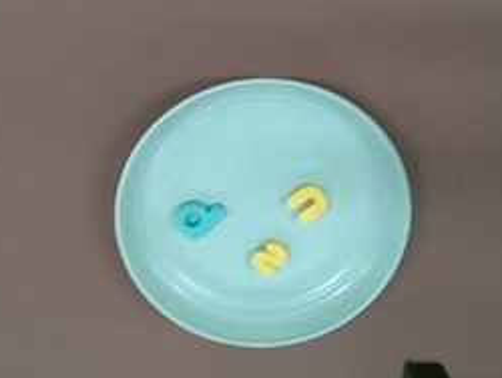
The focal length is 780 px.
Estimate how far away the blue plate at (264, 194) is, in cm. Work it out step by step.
Physical size ≈ 19.9 cm
Edges: (115, 213), (410, 213)
Apparent size = 410 − 115 = 295 px
Distance = focal length × physical size / apparent size = 780 × 19.9 / 295 = 52.6 cm
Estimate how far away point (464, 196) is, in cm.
54.5
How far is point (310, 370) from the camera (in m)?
0.588
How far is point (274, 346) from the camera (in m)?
0.551
